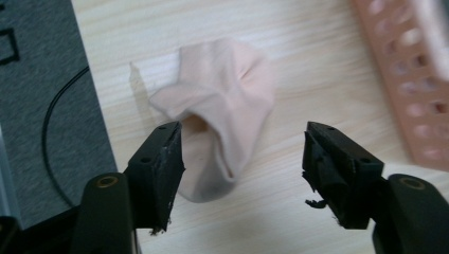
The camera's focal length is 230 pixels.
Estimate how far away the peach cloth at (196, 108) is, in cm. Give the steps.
True size ≈ 7.6 cm
Edge pixels: (162, 88), (255, 144)
Apparent size = sqrt((255 - 162)^2 + (144 - 88)^2) = 109 px
Distance = focal length * true size / apparent size = 230 * 7.6 / 109 = 16.0 cm
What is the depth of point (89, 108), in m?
0.782
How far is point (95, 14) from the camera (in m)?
0.172
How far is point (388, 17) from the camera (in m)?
0.149
